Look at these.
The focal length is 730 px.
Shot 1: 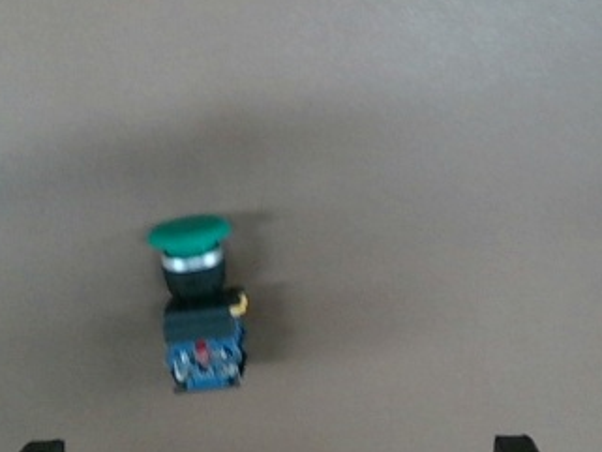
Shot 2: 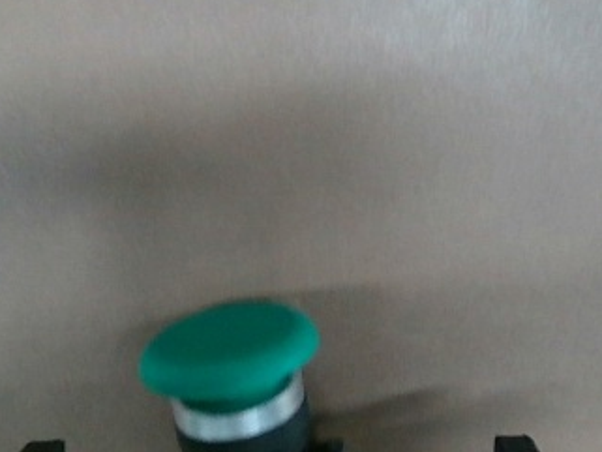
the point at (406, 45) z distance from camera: 163 millimeters
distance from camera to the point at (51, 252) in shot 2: 177 millimeters
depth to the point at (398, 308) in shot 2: 177 millimeters
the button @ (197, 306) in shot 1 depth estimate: 346 millimeters
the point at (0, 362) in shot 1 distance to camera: 384 millimeters
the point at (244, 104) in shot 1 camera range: 346 millimeters
